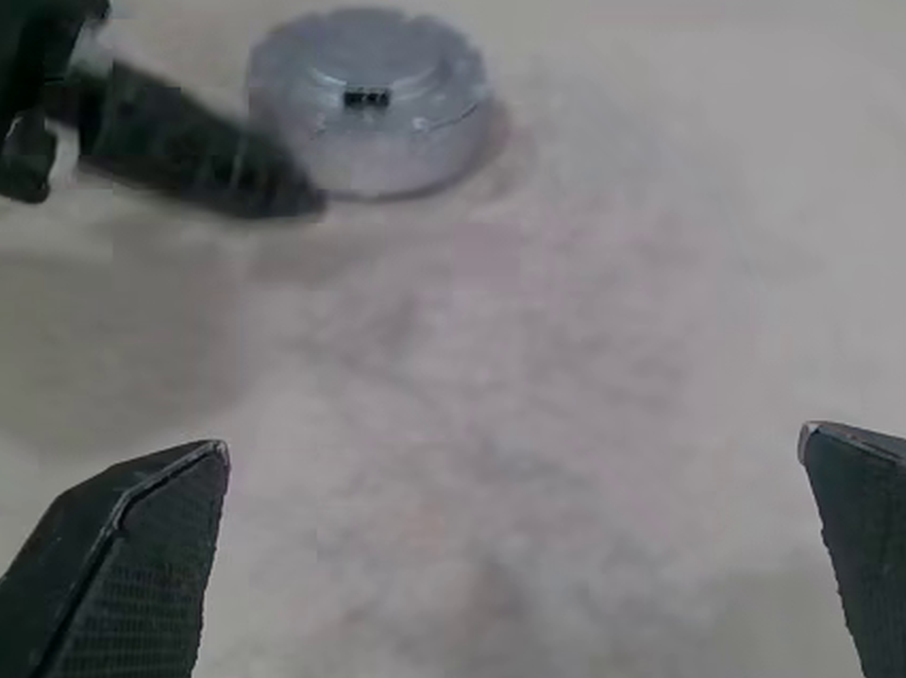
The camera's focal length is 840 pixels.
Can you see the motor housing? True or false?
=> True
